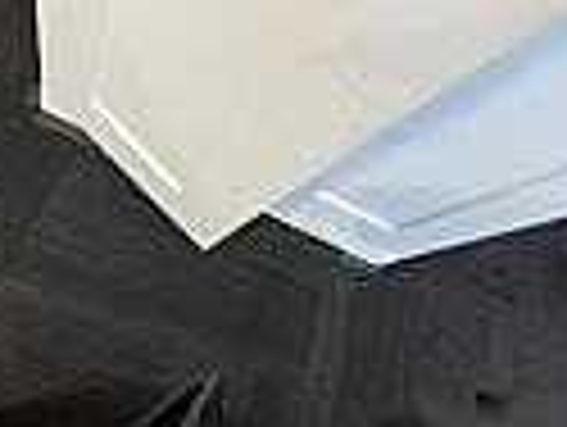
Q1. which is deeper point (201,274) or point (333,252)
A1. point (333,252)

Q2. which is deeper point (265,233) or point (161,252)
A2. point (265,233)

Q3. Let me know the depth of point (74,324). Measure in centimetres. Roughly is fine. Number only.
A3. 67

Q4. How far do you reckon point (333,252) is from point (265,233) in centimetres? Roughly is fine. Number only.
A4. 18

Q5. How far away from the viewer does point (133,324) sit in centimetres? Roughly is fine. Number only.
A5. 71

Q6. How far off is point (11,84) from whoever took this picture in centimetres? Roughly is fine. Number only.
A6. 73

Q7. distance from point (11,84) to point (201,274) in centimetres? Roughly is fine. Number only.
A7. 49

